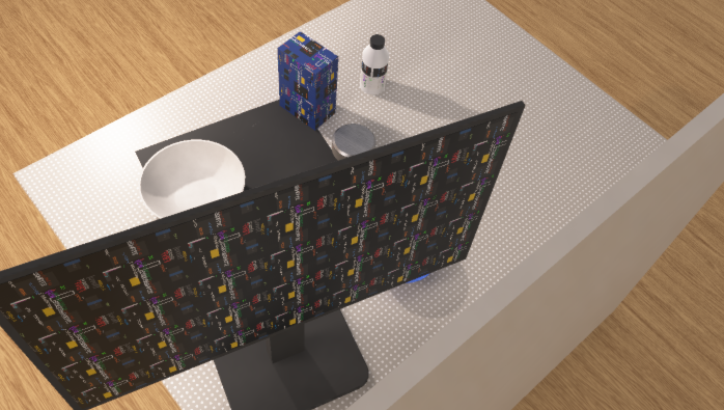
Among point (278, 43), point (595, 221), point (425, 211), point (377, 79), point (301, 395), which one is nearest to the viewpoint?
point (595, 221)

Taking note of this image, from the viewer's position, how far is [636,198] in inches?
27.38

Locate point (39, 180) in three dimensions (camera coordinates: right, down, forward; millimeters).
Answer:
(-589, -46, 1304)

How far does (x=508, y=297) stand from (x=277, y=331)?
0.491 metres

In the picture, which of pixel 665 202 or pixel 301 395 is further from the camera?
pixel 301 395

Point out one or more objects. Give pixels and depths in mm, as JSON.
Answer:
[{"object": "bottle", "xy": [374, 65], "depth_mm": 1402}, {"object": "monitor", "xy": [254, 277], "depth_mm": 852}, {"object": "box", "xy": [307, 80], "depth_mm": 1307}, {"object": "can", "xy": [352, 140], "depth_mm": 1358}]

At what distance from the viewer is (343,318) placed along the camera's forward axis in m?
1.184

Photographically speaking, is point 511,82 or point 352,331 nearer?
point 352,331

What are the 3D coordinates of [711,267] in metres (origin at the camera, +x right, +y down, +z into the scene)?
(1.019, 0.182, 2.036)

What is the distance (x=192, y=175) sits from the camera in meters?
1.324

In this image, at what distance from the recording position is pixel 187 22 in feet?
8.000

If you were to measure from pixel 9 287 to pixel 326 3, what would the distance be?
80.87 inches

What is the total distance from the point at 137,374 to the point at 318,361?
0.310 metres

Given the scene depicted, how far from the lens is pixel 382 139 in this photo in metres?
1.409

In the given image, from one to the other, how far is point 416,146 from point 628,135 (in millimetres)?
853

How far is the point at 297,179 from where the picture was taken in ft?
2.377

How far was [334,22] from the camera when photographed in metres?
1.585

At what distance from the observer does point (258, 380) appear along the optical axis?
1116 millimetres
